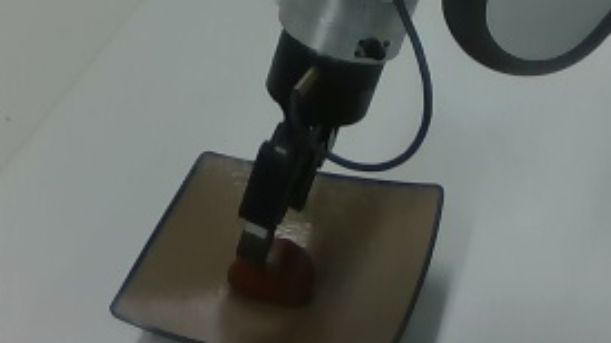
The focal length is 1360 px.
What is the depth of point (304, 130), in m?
0.920
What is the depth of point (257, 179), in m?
0.910
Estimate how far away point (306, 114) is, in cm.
91.4
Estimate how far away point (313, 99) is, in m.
0.908
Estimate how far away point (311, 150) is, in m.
0.944
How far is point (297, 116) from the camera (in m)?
0.917
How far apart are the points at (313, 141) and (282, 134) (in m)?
0.029
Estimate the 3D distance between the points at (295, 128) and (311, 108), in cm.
1.9
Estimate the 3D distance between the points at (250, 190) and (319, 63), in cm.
9.9
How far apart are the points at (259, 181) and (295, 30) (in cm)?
10.4
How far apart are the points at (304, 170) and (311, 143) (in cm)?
1.9
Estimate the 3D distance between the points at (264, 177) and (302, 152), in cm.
3.5
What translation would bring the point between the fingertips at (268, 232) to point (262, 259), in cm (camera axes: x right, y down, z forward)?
-0.5, 1.6, -4.5
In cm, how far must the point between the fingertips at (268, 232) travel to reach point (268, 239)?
5.4
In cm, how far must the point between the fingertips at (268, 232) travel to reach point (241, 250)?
5.5
